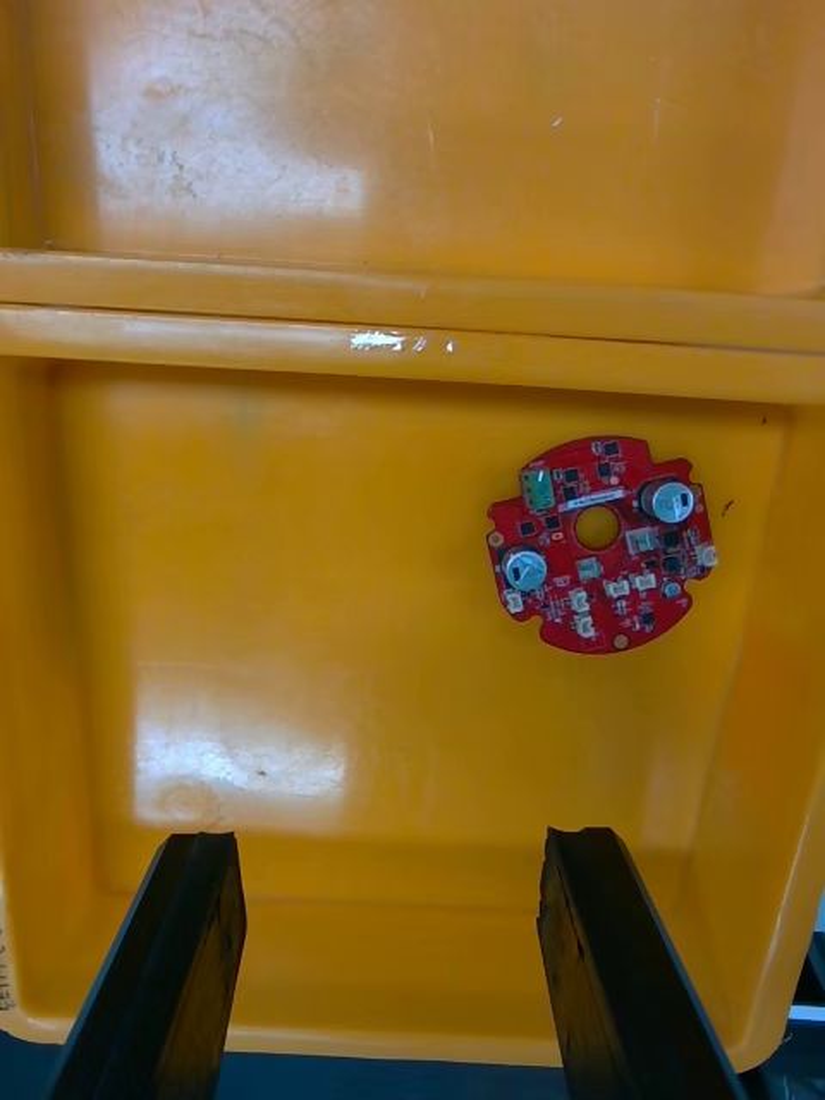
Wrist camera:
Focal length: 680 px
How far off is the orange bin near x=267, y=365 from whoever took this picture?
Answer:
208mm
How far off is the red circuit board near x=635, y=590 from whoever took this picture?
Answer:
282mm
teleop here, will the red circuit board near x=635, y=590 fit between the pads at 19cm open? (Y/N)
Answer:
Y
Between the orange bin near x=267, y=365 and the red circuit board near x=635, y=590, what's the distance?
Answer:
175mm
